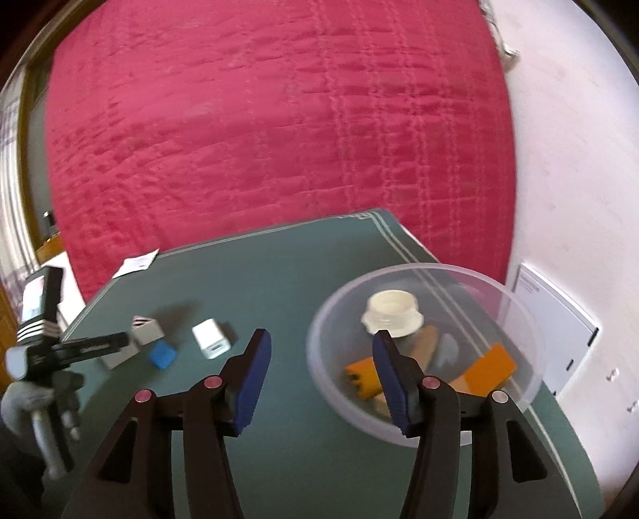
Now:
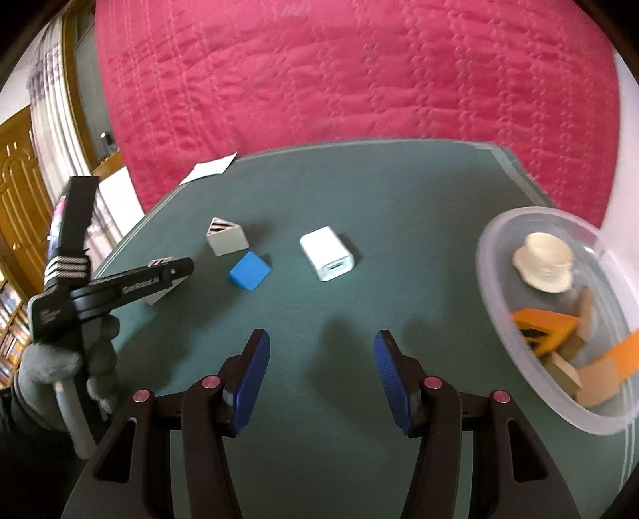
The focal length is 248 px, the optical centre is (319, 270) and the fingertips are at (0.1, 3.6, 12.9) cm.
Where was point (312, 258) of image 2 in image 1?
[200, 342]
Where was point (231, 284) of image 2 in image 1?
[151, 364]
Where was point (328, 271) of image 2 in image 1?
[211, 351]
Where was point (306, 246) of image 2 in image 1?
[197, 334]
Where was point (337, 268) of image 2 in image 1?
[217, 349]
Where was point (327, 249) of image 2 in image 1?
[210, 335]
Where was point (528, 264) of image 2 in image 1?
[372, 319]
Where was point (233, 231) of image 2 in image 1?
[151, 325]
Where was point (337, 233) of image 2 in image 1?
[218, 322]
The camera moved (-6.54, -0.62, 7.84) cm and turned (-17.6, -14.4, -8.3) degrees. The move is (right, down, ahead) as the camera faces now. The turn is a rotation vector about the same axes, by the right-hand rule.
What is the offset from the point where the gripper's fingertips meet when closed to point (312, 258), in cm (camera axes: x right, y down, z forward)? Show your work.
Match in image 1: (200, 342)
Lens distortion: too large to triangulate
Depth by eye ≈ 20.2 cm
Right of the camera = (x − centre x) × depth ÷ focal length = (312 − 319) × 20.2 ÷ 248 = -0.6 cm
Down from the camera = (y − centre y) × depth ÷ focal length = (258 − 270) × 20.2 ÷ 248 = -1.0 cm
Offset = (right, down, depth) − fingertips = (-0.6, -1.0, 20.2) − (0.1, 3.6, 12.9) = (-0.7, -4.6, 7.3) cm
Between the fingers? no
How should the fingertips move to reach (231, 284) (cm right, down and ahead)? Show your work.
Match in image 1: (151, 364)
Lens distortion: too large to triangulate
Depth by eye ≈ 22.8 cm
Right of the camera ≈ -8.5 cm
Down from the camera ≈ 1.4 cm
Offset = (right, down, depth) − fingertips = (-8.5, 1.4, 22.8) − (0.1, 3.6, 12.9) = (-8.6, -2.2, 9.9) cm
Between the fingers? no
